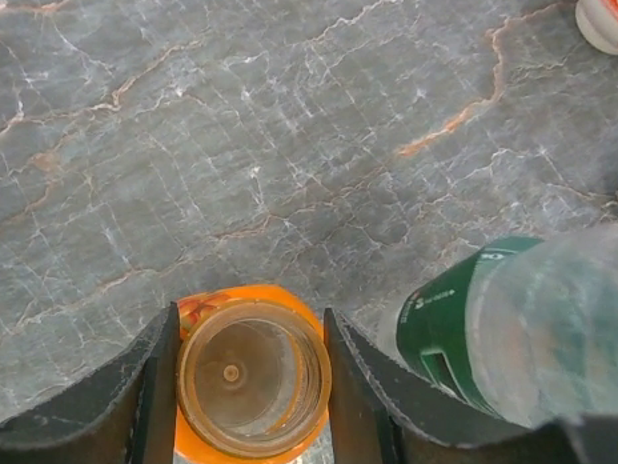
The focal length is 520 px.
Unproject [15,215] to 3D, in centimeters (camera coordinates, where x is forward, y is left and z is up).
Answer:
(24.1, 14.3, 0.8)

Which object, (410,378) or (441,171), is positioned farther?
(441,171)

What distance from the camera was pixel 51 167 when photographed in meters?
0.251

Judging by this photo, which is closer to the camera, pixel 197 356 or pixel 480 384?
pixel 197 356

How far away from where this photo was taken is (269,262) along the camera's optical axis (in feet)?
0.864

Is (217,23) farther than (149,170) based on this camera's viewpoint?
Yes

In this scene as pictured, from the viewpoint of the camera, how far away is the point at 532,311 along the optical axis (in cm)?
13.8

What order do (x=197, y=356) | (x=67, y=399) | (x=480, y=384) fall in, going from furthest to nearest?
(x=480, y=384)
(x=197, y=356)
(x=67, y=399)

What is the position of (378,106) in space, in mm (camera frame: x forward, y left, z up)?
(300, -39, 71)

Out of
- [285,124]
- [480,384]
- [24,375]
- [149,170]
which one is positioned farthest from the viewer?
[285,124]

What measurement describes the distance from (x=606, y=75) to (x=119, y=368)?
35.2 cm

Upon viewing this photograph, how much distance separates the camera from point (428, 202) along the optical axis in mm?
292

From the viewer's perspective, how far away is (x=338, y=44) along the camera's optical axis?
0.305m

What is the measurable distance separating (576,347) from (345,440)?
0.059 metres

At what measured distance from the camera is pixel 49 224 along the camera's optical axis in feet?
0.799

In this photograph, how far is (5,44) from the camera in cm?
26.2

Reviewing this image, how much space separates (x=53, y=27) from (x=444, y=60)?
0.221 metres

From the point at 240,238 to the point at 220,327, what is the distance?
135mm

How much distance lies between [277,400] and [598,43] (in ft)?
1.031

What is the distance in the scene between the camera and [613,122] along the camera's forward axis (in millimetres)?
333

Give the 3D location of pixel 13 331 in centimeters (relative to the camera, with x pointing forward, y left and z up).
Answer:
(22.8, 13.7, -4.6)

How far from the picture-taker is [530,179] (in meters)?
0.310

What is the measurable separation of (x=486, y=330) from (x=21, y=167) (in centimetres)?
22.3
